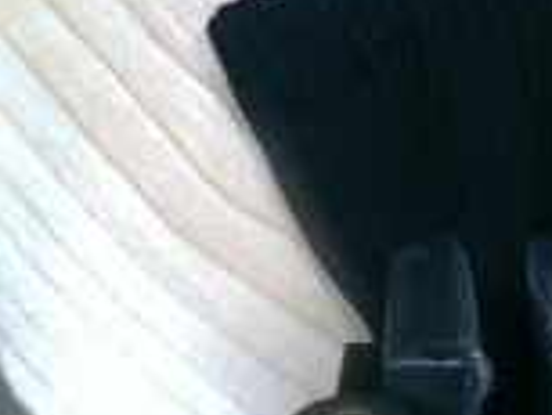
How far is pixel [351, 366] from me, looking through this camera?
Roughly 8.5 centimetres.
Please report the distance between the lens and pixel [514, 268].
Roughly 9.2 centimetres.
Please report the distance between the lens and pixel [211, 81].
Roughly 13.1 centimetres.
